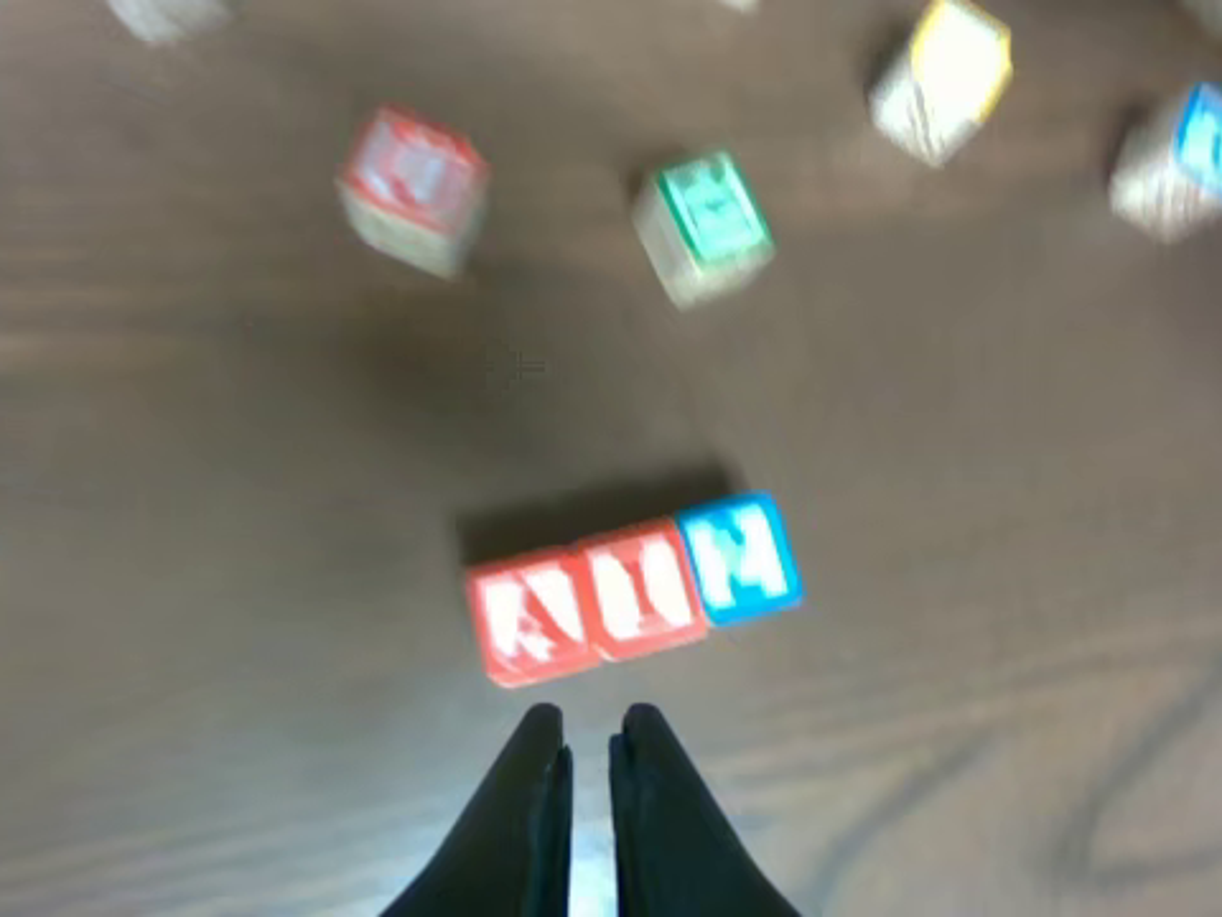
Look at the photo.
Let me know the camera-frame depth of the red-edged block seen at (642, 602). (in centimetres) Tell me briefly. Close to 22.7 centimetres.
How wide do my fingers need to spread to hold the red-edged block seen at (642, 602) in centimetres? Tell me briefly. Just about 3.2 centimetres.
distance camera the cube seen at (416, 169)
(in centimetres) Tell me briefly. 24.1 centimetres or so.
